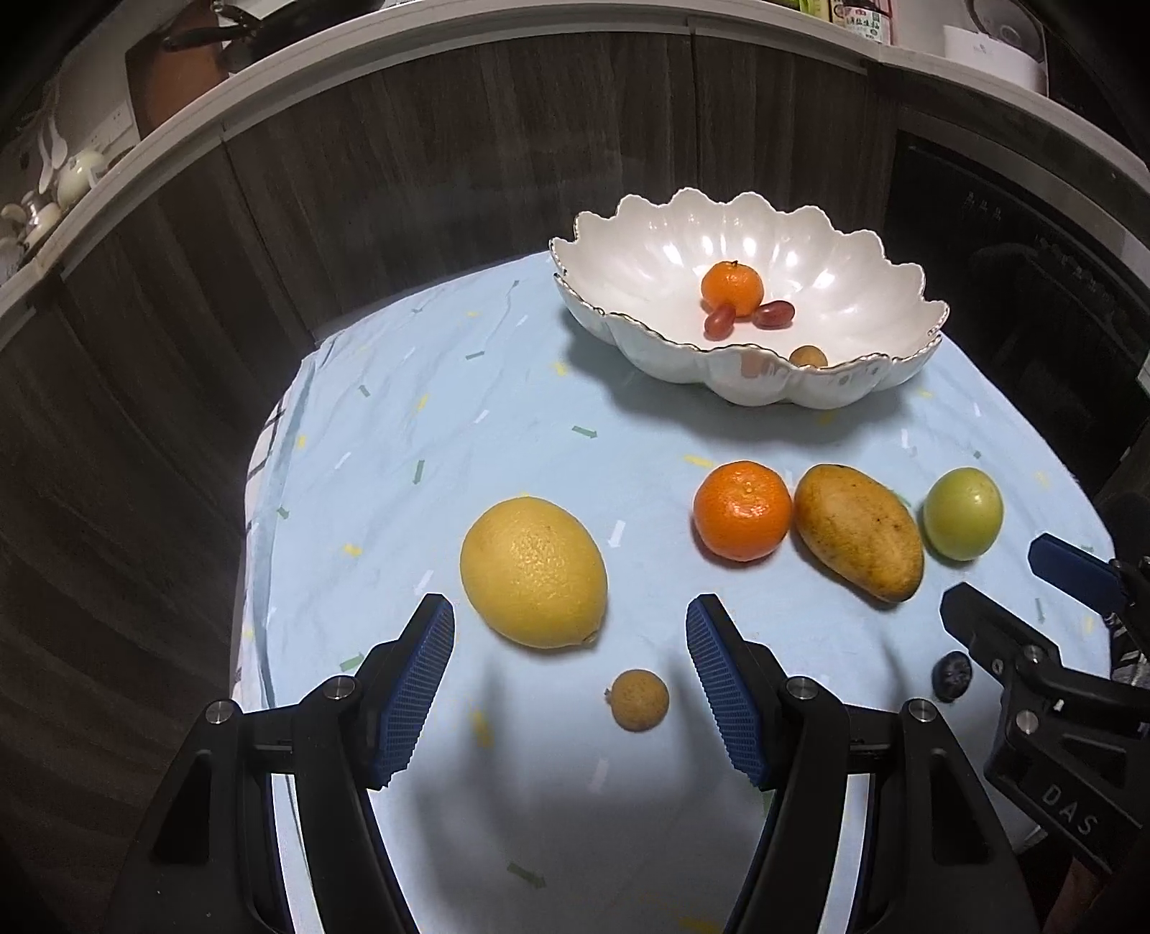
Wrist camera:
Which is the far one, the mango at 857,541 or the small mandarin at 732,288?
the small mandarin
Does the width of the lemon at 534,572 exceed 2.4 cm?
yes
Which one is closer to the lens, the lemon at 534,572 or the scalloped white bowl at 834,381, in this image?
the lemon
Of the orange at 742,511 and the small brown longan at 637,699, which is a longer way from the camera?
the orange
